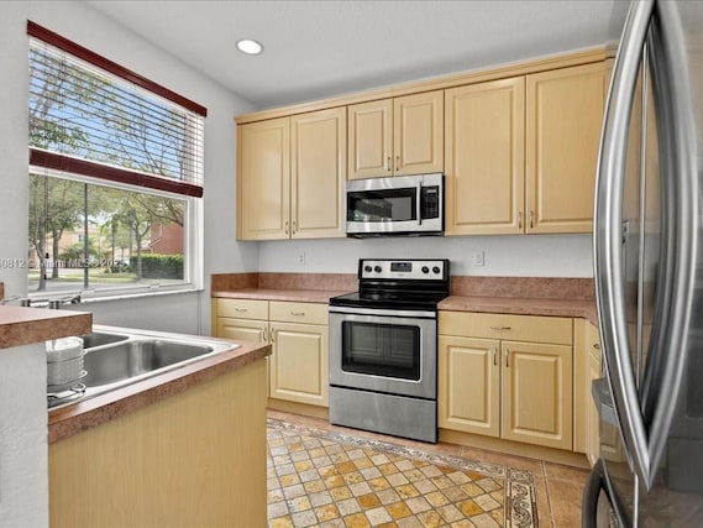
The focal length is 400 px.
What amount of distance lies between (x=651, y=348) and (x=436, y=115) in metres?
2.41

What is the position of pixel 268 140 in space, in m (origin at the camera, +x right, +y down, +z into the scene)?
(-0.67, -1.01, 3.26)

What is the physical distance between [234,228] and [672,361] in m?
3.26

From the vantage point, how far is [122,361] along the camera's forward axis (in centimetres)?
161

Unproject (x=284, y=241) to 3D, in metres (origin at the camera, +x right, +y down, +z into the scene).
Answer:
(-0.60, -0.20, 3.59)

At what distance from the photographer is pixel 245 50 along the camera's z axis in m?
2.63

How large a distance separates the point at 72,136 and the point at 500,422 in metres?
2.84

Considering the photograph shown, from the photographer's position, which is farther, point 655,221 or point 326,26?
point 326,26

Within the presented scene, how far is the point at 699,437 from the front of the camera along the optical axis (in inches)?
16.7

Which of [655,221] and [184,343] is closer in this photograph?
[655,221]

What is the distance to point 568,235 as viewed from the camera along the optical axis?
2.62 meters

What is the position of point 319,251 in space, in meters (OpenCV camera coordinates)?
(-0.27, -0.11, 3.43)

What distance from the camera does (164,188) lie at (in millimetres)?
2711

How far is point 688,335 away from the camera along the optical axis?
44 centimetres

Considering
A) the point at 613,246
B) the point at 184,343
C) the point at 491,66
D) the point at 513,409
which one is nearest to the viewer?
the point at 613,246

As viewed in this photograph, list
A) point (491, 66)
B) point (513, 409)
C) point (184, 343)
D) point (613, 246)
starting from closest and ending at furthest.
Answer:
1. point (613, 246)
2. point (184, 343)
3. point (513, 409)
4. point (491, 66)

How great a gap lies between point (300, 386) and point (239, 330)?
66 centimetres

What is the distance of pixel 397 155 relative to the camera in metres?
2.77

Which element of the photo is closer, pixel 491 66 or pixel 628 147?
pixel 628 147

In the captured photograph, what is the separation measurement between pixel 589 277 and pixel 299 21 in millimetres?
2403

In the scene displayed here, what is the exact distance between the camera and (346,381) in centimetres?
264

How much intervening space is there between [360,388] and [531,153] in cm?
184

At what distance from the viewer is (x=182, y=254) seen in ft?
9.86
